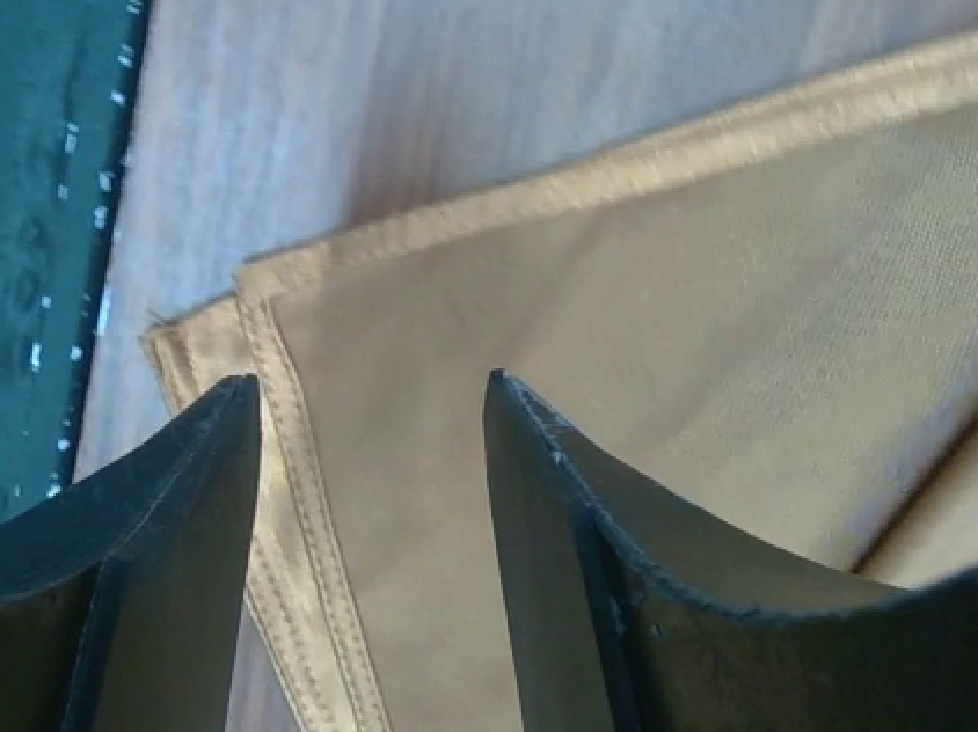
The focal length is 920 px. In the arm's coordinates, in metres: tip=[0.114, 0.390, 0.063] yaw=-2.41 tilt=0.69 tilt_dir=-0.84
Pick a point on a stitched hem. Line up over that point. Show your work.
Stitched hem: pixel (293, 429)
Where the gripper would land: (372, 322)
Error right in the picture ≈ -0.018 m
Error up in the picture ≈ -0.026 m
Picture right, in the arm's axes = (cos(yaw), sin(yaw)) = (cos(-2.41), sin(-2.41)) = (-0.744, -0.668)
Picture up, in the arm's axes = (-sin(yaw), cos(yaw)) = (0.668, -0.744)
Move = error right × picture right + error up × picture up = -0.018 × (-0.744, -0.668) + (-0.026) × (0.668, -0.744) = (-0.004, 0.031) m
Goal = tip + move = (0.114, 0.390) + (-0.004, 0.031) = (0.110, 0.421) m
Length of the move = √((-0.004)² + 0.031²) = 0.031 m
Lined up before the move (within 0.02 m)? 0.031 ≥ 0.02, so no
